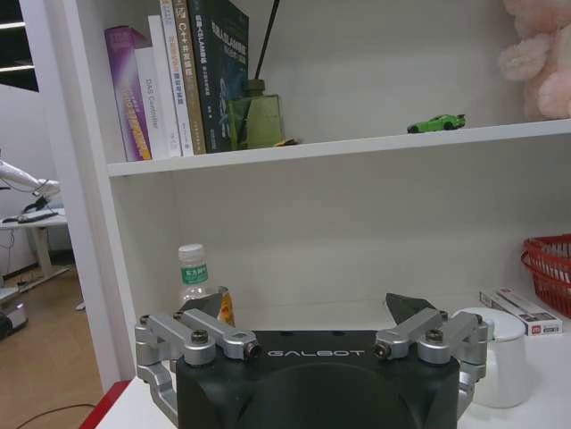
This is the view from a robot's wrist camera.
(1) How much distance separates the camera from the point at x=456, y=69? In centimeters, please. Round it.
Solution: About 68 cm from the camera.
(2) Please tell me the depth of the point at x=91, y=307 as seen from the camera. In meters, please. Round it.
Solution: The point at x=91, y=307 sits about 0.82 m away.
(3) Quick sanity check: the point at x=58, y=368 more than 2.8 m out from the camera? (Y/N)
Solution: N
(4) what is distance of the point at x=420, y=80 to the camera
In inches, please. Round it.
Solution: 27 in, roughly.
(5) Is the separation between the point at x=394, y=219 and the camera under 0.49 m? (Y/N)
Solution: N
